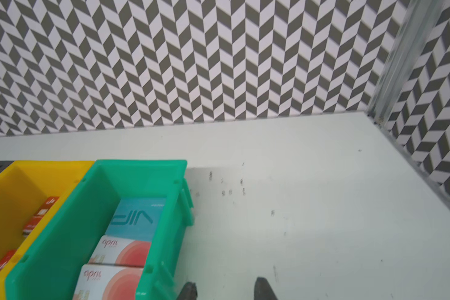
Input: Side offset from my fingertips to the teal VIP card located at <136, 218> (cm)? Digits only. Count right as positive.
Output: -9
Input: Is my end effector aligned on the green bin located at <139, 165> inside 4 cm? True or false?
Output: false
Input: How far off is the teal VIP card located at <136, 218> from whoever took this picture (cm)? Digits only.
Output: 26
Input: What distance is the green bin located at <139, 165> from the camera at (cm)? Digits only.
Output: 25
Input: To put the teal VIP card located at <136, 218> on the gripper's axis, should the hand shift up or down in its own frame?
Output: down
